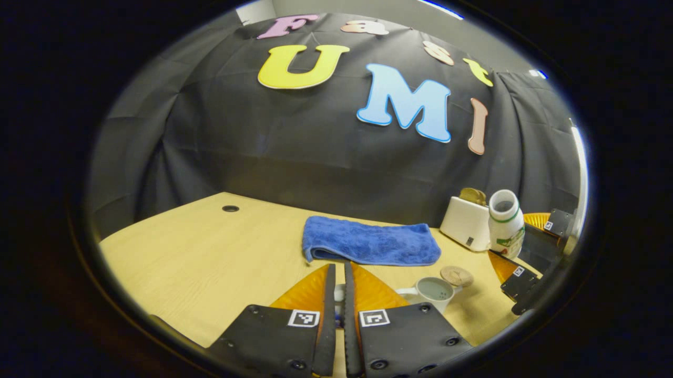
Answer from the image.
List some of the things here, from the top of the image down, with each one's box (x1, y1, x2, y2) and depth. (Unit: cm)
1. blue letter M: [357, 64, 451, 143], 56.7 cm
2. blue towel: [302, 216, 441, 266], 37.4 cm
3. round wooden lid: [440, 266, 474, 287], 28.3 cm
4. white mug: [395, 277, 462, 313], 17.9 cm

